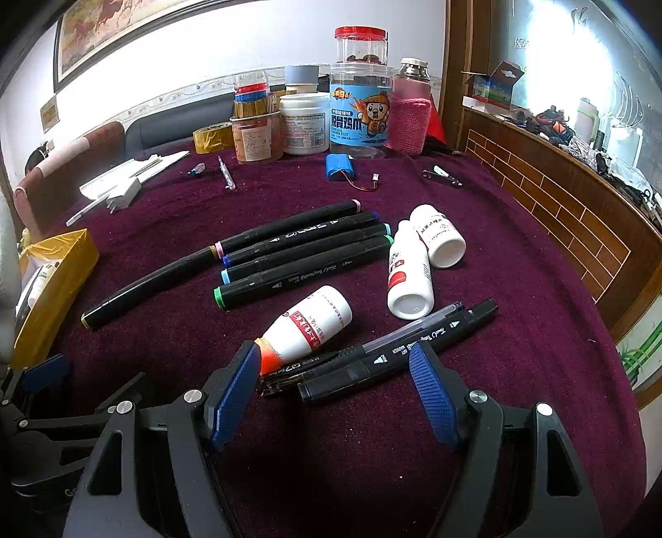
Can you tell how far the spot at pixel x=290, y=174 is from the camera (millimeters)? 330 millimeters
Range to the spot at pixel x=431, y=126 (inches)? 35.2 inches
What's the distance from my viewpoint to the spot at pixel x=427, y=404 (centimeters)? 8.7 centimeters
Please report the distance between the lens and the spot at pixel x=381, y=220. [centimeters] 24.8 centimeters
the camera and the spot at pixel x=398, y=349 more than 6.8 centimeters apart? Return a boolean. true
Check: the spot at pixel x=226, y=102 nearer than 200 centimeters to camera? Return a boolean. true
